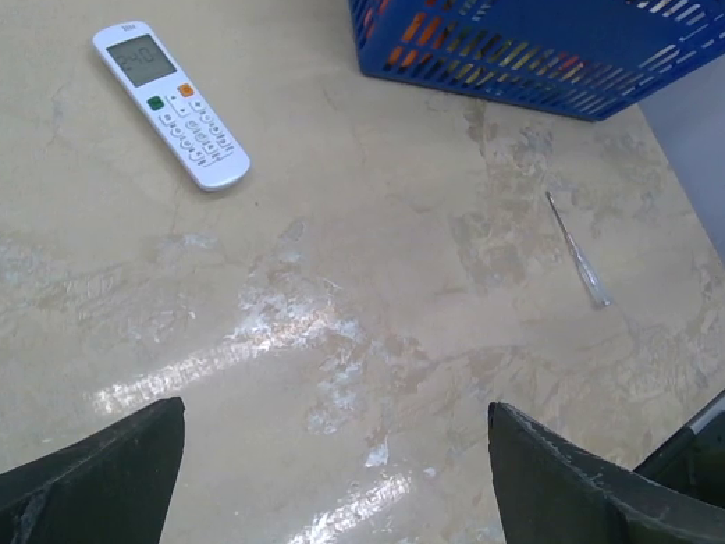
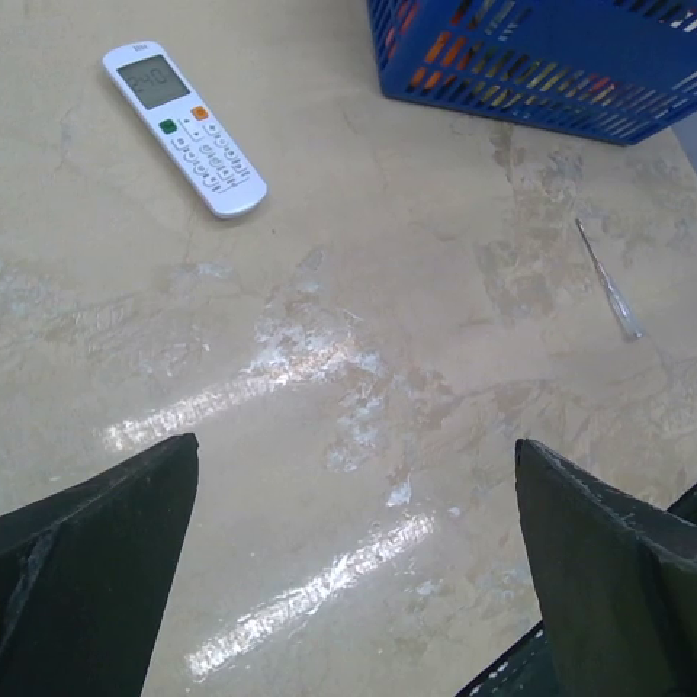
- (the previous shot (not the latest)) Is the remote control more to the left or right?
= left
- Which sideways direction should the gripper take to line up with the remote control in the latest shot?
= left
